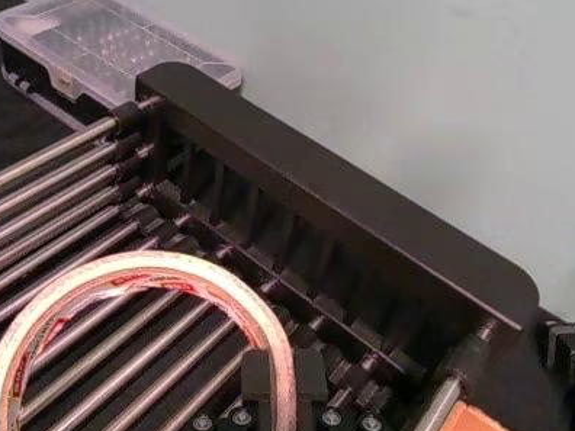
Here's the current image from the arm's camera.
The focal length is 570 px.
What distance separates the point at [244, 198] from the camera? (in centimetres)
roughly 29.6 centimetres
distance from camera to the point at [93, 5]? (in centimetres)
roughly 41.1 centimetres
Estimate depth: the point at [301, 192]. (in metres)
roughly 0.255 metres
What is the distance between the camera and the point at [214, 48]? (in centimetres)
roughly 39.8 centimetres
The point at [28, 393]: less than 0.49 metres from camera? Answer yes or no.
yes
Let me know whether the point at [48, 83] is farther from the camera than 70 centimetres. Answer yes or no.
no
